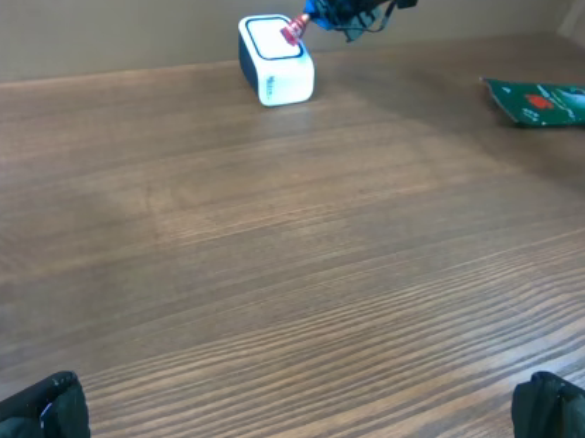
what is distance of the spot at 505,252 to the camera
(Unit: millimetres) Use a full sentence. The estimated depth of the spot at 505,252 from the camera is 516 millimetres.
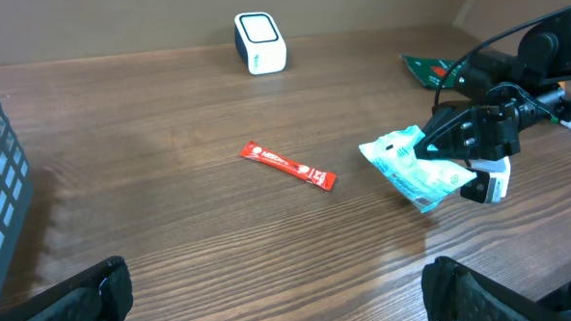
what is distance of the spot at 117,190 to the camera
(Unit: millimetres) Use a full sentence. The estimated depth of the spot at 117,190 from the camera is 435 millimetres.
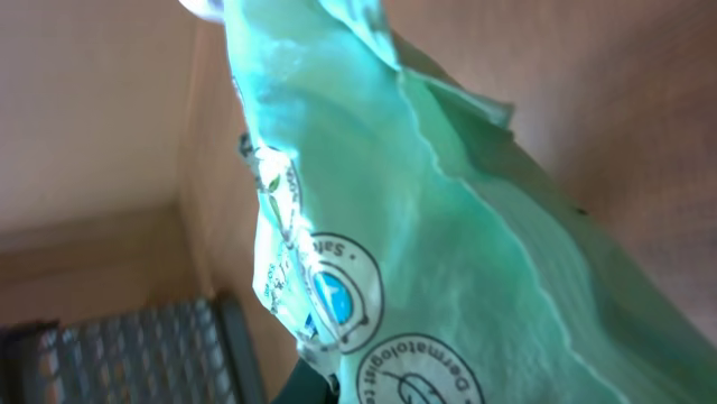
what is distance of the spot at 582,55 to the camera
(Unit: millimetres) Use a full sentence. The estimated depth of the spot at 582,55 from the camera is 113 millimetres.
